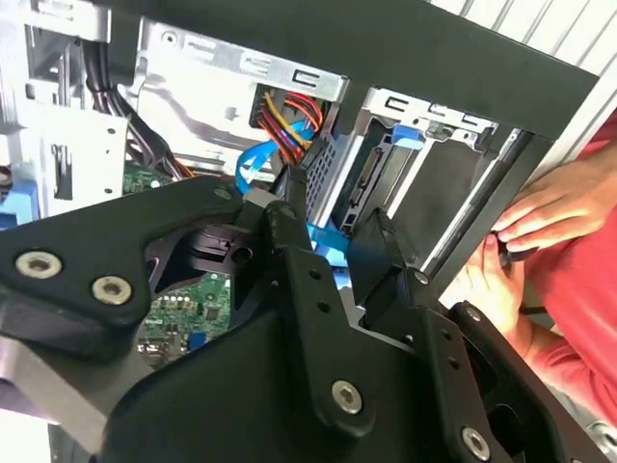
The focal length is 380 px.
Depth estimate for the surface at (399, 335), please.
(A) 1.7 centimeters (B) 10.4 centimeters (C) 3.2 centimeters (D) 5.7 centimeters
B

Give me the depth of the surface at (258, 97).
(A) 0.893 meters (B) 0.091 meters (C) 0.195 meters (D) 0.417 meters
C

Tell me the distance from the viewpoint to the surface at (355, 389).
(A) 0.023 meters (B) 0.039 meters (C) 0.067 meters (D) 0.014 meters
C

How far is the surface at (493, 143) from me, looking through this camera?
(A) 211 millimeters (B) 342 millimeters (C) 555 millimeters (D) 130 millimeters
A

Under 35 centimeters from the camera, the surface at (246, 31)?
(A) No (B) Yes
B

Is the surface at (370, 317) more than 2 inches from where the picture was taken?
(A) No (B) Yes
B

